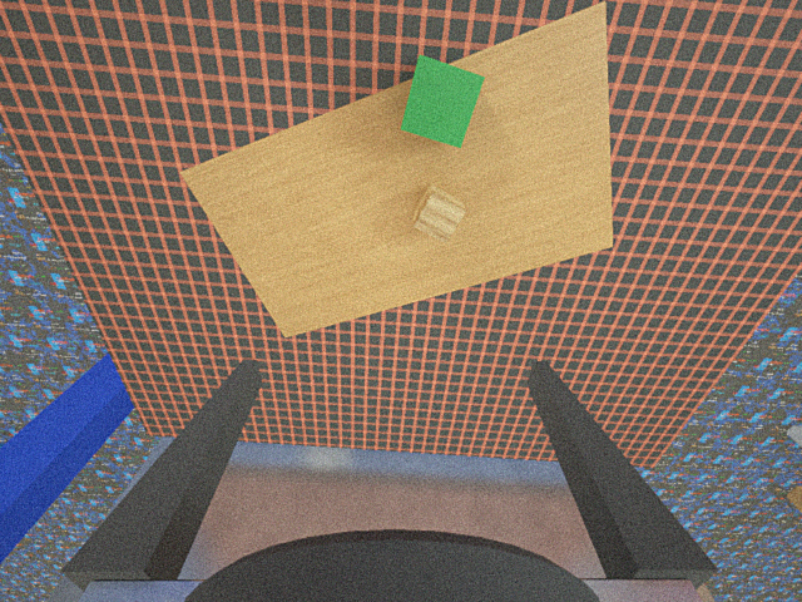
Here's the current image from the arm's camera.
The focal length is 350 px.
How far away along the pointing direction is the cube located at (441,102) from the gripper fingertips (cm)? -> around 24.3 centimetres
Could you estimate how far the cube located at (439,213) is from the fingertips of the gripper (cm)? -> around 26.2 centimetres
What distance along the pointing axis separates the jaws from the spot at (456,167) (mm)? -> around 299 millimetres
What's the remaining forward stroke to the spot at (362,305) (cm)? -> around 29.9 centimetres
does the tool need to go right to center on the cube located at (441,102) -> yep
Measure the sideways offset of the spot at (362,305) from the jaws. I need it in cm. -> left: 4.8 centimetres
